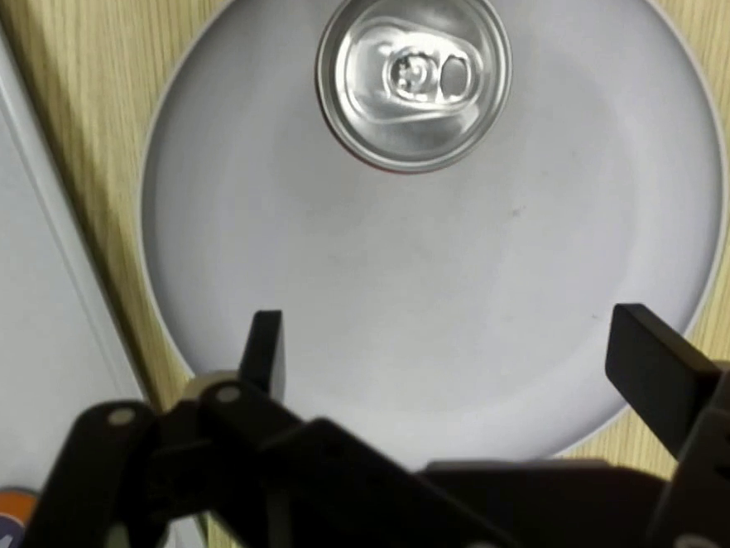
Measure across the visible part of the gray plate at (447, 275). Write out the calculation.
Real size ≈ 26.5 cm
Edges: (140, 218), (724, 218)
Size in pixels = 724 - 140 = 584 px
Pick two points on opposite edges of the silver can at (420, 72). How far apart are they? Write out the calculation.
Real size ≈ 5.5 cm
Edges: (316, 72), (510, 72)
Size in pixels = 510 - 316 = 194 px
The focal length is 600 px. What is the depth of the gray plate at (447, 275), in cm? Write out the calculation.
Distance from the camera = focal length * real size / size in pixels = 600 * 26.5 / 584 = 27.2 cm
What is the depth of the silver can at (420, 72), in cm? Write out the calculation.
Distance from the camera = focal length * real size / size in pixels = 600 * 5.5 / 194 = 17.0 cm
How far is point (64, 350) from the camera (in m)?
0.310
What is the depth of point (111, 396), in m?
0.316
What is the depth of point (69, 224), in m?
0.276
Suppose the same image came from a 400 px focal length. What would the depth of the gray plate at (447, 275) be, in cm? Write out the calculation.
Distance from the camera = focal length * real size / size in pixels = 400 * 26.5 / 584 = 18.2 cm
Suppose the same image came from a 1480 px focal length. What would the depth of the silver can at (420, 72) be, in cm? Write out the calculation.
Distance from the camera = focal length * real size / size in pixels = 1480 * 5.5 / 194 = 42.0 cm
